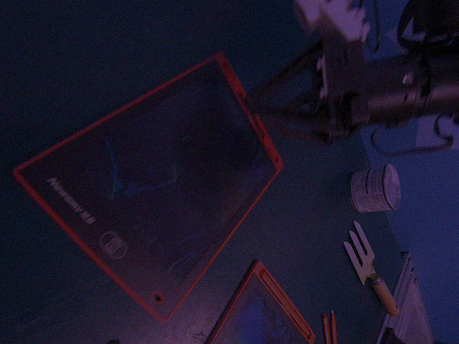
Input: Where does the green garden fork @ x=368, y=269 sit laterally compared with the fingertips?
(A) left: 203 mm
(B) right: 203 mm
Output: (B) right: 203 mm
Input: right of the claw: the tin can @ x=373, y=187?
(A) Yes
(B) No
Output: (A) Yes
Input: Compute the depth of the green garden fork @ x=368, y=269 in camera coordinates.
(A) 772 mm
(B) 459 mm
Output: (B) 459 mm
